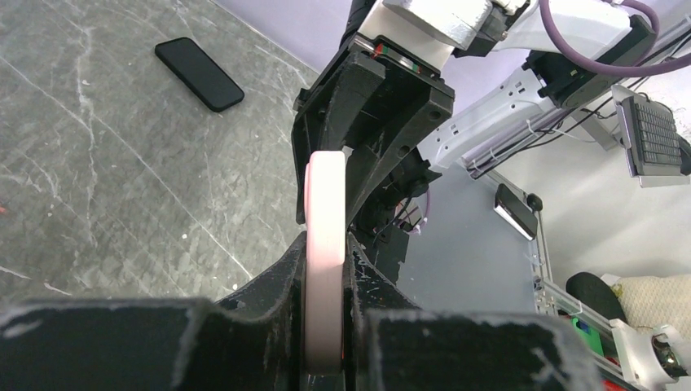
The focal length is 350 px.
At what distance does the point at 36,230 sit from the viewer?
38.5 cm

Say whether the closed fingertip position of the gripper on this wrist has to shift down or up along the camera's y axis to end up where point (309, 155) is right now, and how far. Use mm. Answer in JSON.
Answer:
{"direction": "up", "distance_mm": 50}

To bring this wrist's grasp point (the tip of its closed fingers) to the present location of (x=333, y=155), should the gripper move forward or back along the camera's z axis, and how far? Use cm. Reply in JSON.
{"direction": "back", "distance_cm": 3.7}

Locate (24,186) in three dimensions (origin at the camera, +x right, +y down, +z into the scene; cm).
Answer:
(-36.8, -1.3, 39.9)

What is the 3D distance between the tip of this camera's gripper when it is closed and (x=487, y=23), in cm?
13.4

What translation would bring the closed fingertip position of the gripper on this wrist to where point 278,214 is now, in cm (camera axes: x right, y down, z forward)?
(-9.9, 0.9, 41.1)

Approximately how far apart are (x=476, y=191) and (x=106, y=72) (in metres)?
0.808

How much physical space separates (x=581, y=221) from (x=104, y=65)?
1503mm

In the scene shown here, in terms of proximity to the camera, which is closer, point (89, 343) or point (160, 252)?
point (89, 343)

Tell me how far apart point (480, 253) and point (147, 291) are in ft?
2.141

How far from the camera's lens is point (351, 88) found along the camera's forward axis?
0.211 meters

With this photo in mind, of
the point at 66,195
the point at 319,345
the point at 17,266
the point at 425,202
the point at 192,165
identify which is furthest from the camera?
the point at 425,202

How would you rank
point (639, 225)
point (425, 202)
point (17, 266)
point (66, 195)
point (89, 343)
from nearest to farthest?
point (89, 343), point (17, 266), point (66, 195), point (425, 202), point (639, 225)

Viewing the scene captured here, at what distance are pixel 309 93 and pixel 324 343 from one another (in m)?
0.206

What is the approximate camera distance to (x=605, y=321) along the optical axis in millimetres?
899

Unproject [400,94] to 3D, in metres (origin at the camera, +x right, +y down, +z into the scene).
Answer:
(0.036, -0.067, 0.228)

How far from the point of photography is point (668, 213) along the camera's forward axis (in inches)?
47.87

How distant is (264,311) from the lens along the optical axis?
71mm

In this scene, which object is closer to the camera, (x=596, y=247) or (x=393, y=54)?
(x=393, y=54)

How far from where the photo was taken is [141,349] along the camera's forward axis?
3.2cm

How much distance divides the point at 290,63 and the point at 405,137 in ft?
1.963

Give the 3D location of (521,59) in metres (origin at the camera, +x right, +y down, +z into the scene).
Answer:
(0.367, -0.287, 0.725)

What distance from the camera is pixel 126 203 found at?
1.472 ft

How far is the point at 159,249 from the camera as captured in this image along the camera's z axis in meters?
0.443

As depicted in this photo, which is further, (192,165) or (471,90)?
(471,90)

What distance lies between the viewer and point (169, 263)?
0.441 meters

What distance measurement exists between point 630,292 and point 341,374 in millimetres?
1721
